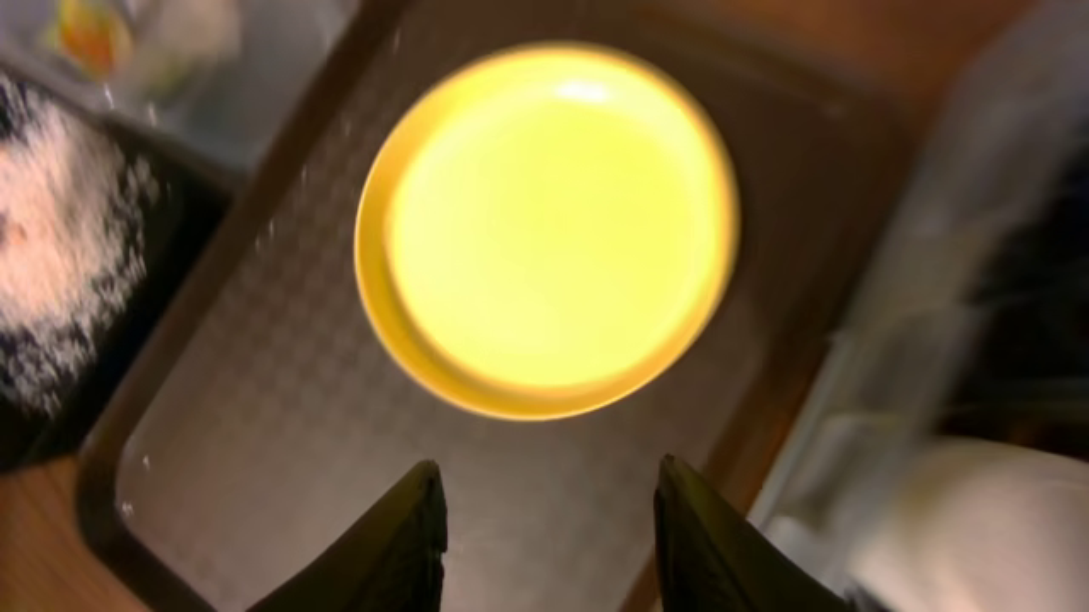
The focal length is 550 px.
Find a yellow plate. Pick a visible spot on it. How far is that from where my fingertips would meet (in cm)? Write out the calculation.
Where the fingertips would meet: pixel (538, 506), depth ≈ 9.5 cm
Yellow plate: pixel (547, 223), depth ≈ 28.6 cm
Forward = object depth - fingertip depth = 28.6 - 9.5 = 19.1 cm
Right of the fingertips ≈ 0.4 cm
Down from the fingertips ≈ -7.6 cm
Total distance = sqrt(forward^2 + right^2 + down^2) = sqrt(19.1^2 + 0.4^2 + (-7.6)^2) = 20.6 cm
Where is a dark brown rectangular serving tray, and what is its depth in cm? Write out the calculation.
Location: (266, 424)
Edges: (250, 185), (743, 494)
Span in pixels = sqrt((743 - 250)^2 + (494 - 185)^2) = 582 px
Real span ≈ 30.7 cm
Depth = focal length * real span / span in pixels = 550 * 30.7 / 582 = 29.0 cm
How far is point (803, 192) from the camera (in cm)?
26.6
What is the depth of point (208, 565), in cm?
29.1
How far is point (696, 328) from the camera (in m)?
0.250
